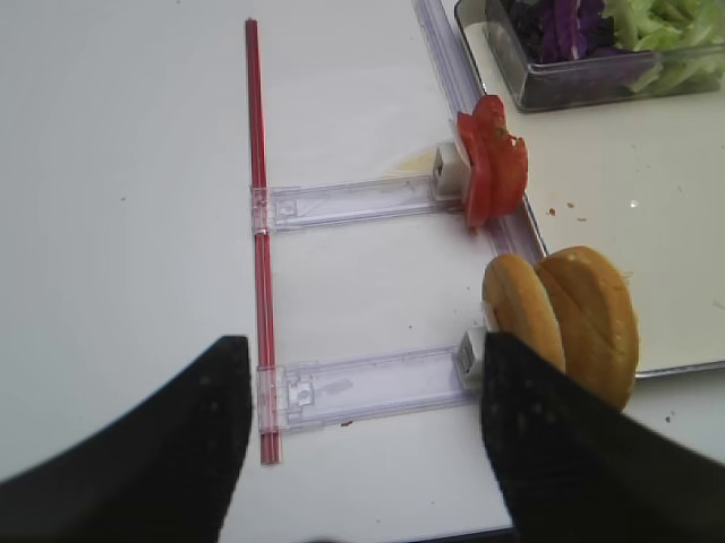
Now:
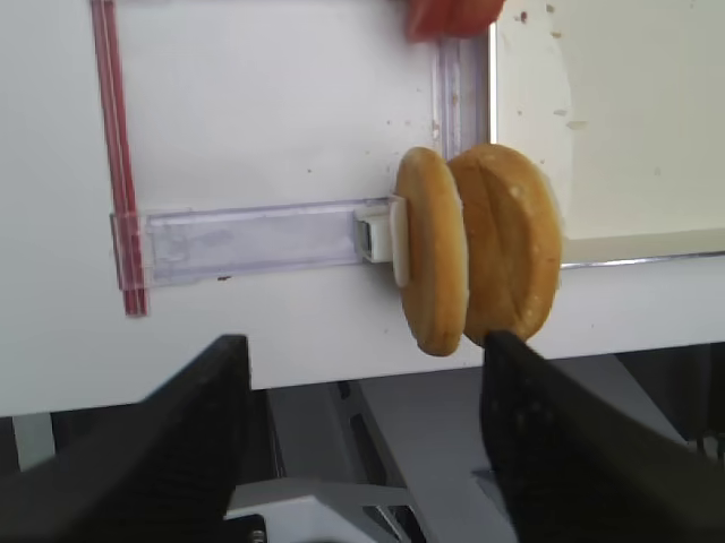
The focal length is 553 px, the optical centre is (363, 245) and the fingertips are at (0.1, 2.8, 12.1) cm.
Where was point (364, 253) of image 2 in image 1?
[465, 377]
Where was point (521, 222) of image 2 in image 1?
[584, 272]
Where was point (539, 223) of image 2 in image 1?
[598, 266]
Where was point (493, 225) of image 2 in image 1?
[568, 298]
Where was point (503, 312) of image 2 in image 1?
[598, 355]
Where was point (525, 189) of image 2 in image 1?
[579, 253]
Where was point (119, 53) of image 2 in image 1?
[271, 262]
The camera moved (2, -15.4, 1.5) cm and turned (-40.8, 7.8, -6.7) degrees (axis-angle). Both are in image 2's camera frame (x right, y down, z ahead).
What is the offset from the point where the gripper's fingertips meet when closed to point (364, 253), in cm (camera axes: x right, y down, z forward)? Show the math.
Match in image 1: (465, 377)
Lens distortion: small
With the camera's turn undone = (465, 377) rotated by (40.8, -7.8, 6.7) degrees = (399, -32)
Shift in y = -32 - 253 = -285 px
Pixels from centre = -32 - 245 = -277 px
Depth = (focal length * move down - pixels from centre * move ahead) / shift = (553 * (-15.4) - (-277) * 1.5) / (-285) = (-8516.2 - (-415.5)) / (-285) = -8100.7 / (-285) = 28.4 cm
Right of the camera = (x - centre x) * depth / focal length = (364 - 363) * 28.4 / 553 = 0.1 cm
Down from the camera = (y - centre y) * depth / focal length = (253 - 245) * 28.4 / 553 = 0.4 cm
From the fingertips = (right, down, depth) - fingertips = (0.1, 0.4, 28.4) - (0.1, 2.8, 12.1) = (0.0, -2.4, 16.3) cm
Is that point where the fingertips would close? no
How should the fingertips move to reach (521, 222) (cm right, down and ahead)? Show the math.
Match in image 1: (584, 272)
Lens distortion: small
With the camera's turn undone = (584, 272) rotated by (40.8, -7.8, 6.7) degrees = (560, -145)
Shift in y = -145 - 222 = -367 px
Pixels from centre = -145 - 245 = -390 px
Depth = (focal length * move down - pixels from centre * move ahead) / shift = (553 * (-15.4) - (-390) * 1.5) / (-367) = (-8516.2 - (-585)) / (-367) = -7931.2 / (-367) = 21.6 cm
Right of the camera = (x - centre x) * depth / focal length = (521 - 363) * 21.6 / 553 = 6.2 cm
Down from the camera = (y - centre y) * depth / focal length = (222 - 245) * 21.6 / 553 = -0.9 cm
From the fingertips = (right, down, depth) - fingertips = (6.2, -0.9, 21.6) - (0.1, 2.8, 12.1) = (6.1, -3.7, 9.5) cm
Is that point where the fingertips would close? no
